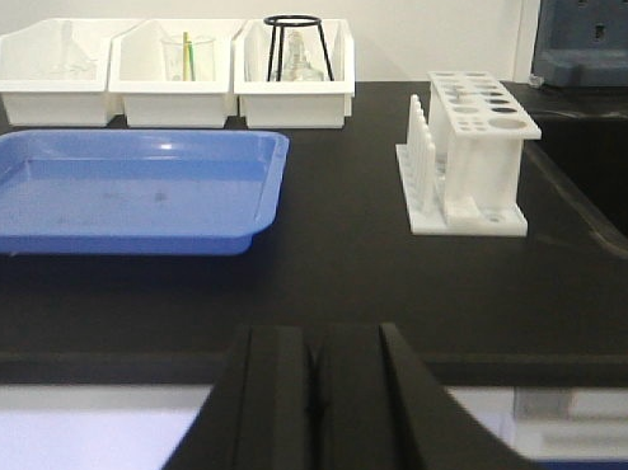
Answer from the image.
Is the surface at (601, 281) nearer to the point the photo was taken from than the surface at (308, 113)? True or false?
True
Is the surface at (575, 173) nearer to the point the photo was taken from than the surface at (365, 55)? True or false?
True
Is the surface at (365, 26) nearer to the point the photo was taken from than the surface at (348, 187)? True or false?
False
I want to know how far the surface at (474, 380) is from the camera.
16.6 inches
